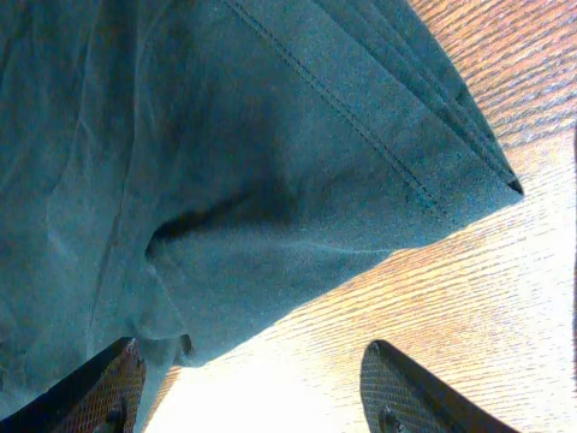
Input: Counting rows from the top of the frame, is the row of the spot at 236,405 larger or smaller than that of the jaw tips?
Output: larger
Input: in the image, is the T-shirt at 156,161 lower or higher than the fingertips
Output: higher
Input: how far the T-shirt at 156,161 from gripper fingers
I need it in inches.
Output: ~5.4 inches
